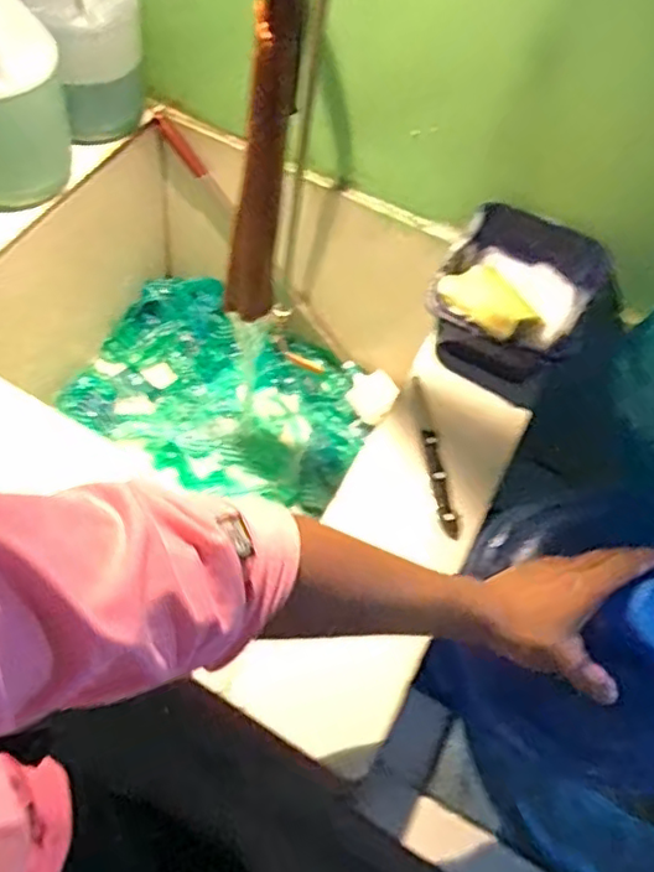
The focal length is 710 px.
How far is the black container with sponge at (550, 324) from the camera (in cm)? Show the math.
Endpoints: (451, 250), (611, 337)
Actual span ≈ 20.5 cm
Span in pixels = √((611 − 451)² + (337 − 250)²) = 182 px
Distance from the camera = focal length × actual span ÷ span in pixels = 710 × 20.5 ÷ 182 = 80.0 cm
